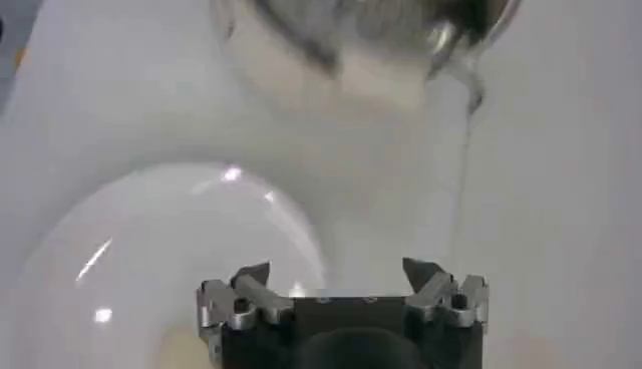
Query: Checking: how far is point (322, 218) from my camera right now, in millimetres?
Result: 442
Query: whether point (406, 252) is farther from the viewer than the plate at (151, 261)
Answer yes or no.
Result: Yes.
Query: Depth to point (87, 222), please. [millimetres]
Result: 324
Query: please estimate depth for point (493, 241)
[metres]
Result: 0.476
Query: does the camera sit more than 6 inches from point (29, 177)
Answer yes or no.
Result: Yes.
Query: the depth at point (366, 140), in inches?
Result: 18.9
